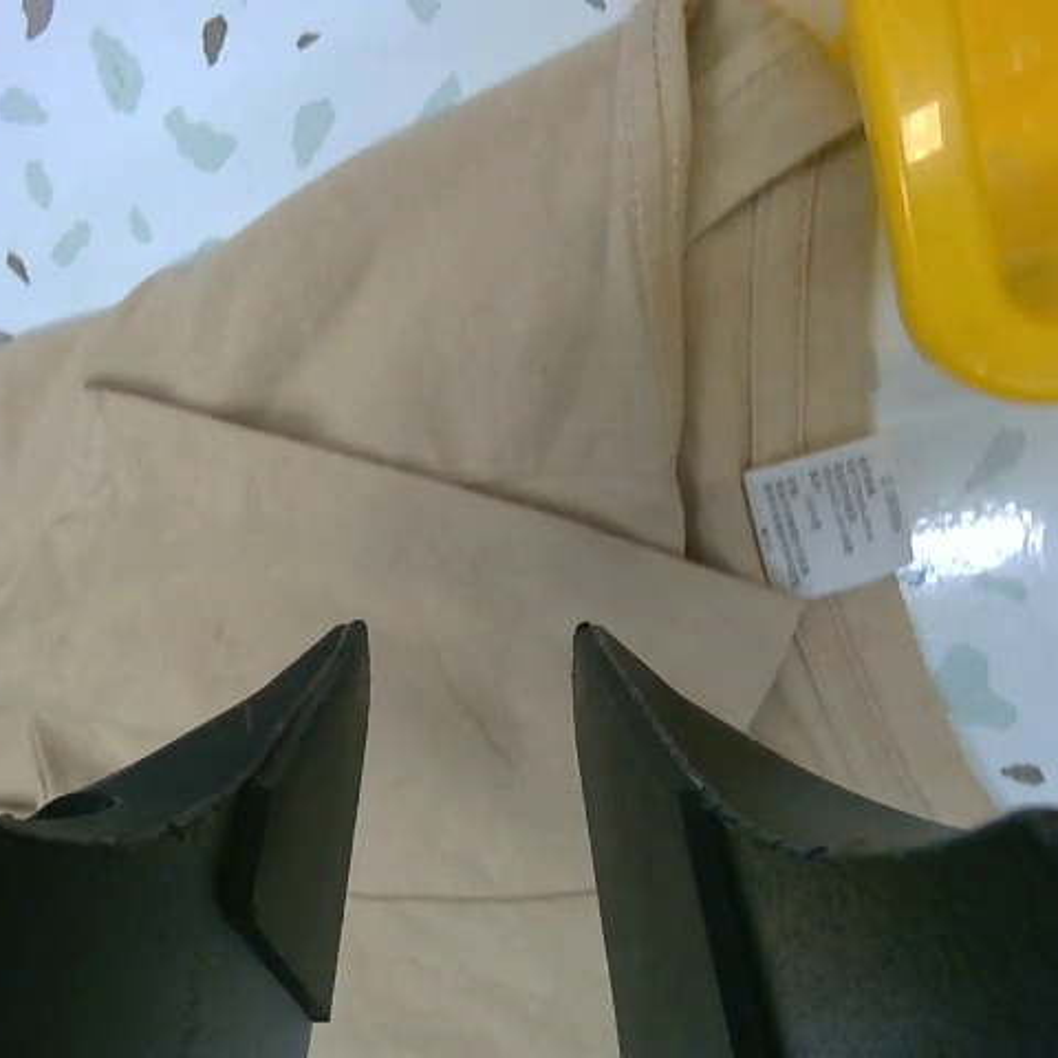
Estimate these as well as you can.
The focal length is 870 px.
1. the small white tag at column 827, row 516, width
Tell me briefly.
Looks like 2.9cm.
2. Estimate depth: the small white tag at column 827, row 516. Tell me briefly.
Close to 18.4cm.
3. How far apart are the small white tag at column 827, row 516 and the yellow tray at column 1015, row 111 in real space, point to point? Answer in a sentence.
My estimate is 8.3cm.
